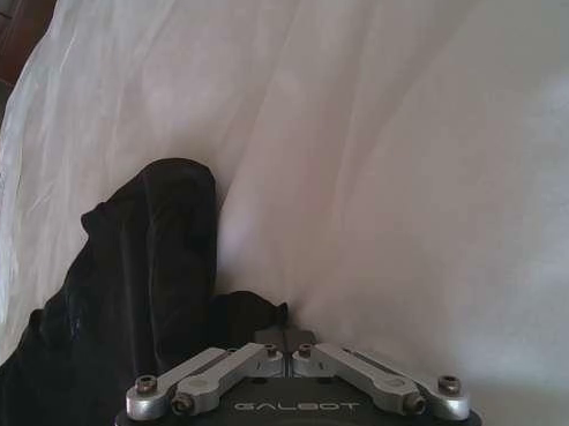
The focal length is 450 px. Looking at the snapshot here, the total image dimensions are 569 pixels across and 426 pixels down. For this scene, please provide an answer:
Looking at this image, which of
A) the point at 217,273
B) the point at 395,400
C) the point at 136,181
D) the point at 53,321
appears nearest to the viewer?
the point at 395,400

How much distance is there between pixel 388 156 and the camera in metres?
0.18

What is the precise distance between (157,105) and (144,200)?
0.330ft

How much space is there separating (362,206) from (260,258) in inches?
2.80

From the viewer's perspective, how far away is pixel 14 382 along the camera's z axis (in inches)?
17.09

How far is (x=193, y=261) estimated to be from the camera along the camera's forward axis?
0.27 metres

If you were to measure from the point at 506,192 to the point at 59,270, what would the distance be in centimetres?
46.5

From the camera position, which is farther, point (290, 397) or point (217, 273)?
point (217, 273)

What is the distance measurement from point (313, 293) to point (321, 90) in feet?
0.36

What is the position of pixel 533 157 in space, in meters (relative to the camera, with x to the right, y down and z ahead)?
(0.072, -0.016, 0.135)

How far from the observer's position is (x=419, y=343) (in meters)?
0.15

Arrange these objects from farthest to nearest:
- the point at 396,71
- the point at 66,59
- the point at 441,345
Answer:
1. the point at 66,59
2. the point at 396,71
3. the point at 441,345

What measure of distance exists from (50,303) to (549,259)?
45.4 cm

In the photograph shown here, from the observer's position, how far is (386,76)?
20.5 cm

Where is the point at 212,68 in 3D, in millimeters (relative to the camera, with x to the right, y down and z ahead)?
(-54, -108, 341)

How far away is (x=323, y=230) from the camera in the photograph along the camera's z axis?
200mm

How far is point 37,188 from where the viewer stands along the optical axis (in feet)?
2.23

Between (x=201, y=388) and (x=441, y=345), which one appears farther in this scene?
(x=441, y=345)

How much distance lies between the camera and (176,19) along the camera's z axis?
416 mm

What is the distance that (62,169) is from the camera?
1.932 ft

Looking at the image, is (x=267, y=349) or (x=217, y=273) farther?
(x=217, y=273)

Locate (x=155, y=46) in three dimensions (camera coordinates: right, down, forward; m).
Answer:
(-0.125, -0.160, 0.434)

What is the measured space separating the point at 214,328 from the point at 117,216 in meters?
0.18
